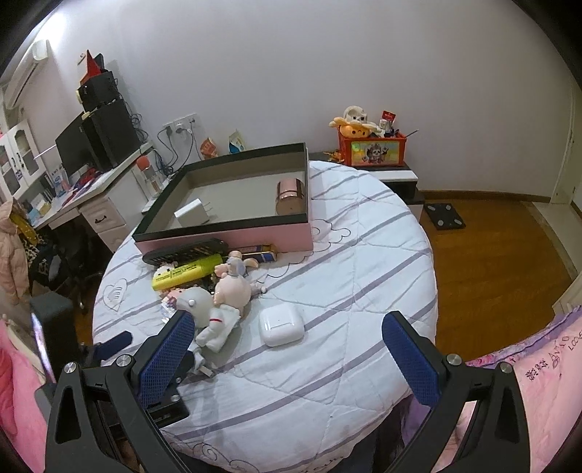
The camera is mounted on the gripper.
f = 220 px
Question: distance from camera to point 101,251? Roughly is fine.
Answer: 158 centimetres

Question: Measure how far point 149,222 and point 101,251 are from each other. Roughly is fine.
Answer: 194 centimetres

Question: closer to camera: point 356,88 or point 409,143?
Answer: Point 356,88

